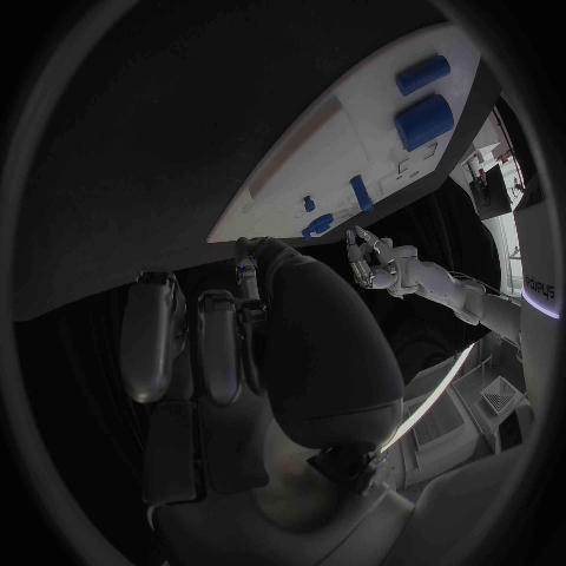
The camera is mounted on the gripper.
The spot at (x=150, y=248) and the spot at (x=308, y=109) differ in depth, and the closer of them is the spot at (x=308, y=109).
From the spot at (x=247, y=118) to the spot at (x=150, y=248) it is 17.6 cm.
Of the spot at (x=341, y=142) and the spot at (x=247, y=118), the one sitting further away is the spot at (x=341, y=142).
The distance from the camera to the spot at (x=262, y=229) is 26.5 cm.
